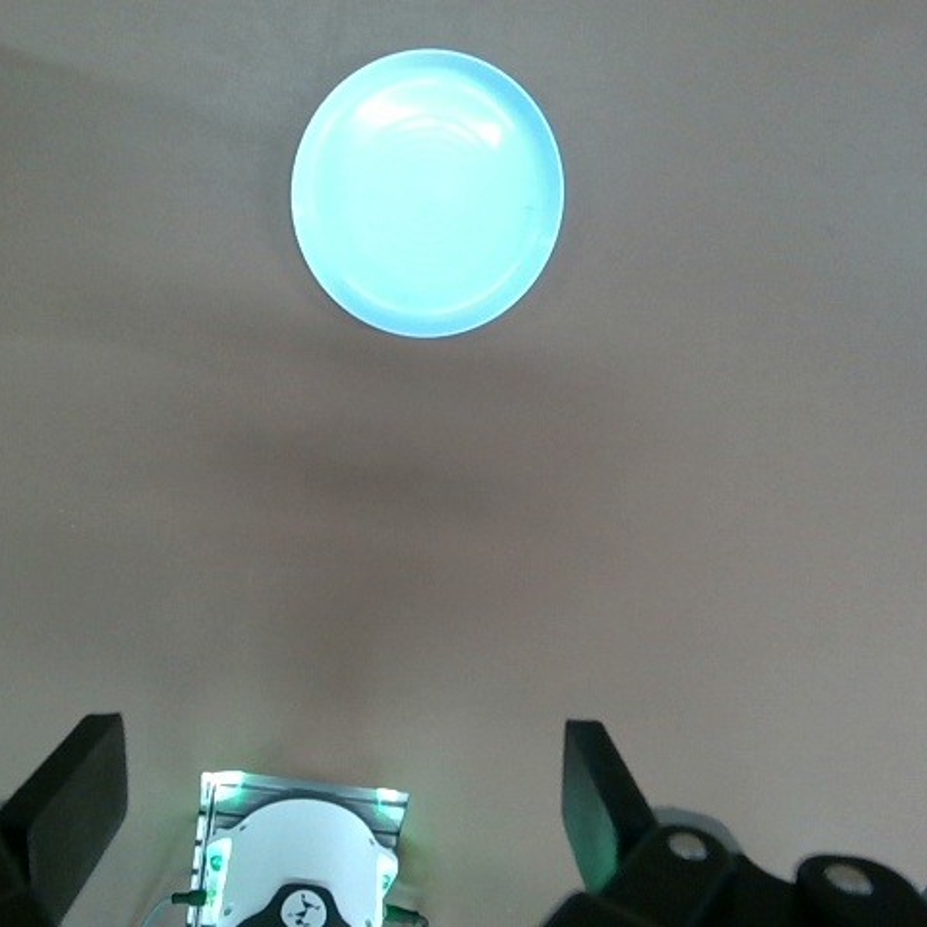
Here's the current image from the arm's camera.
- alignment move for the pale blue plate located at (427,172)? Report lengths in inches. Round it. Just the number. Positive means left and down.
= [-1, -9]
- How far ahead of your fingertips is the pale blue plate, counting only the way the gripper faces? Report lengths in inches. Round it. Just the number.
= 15
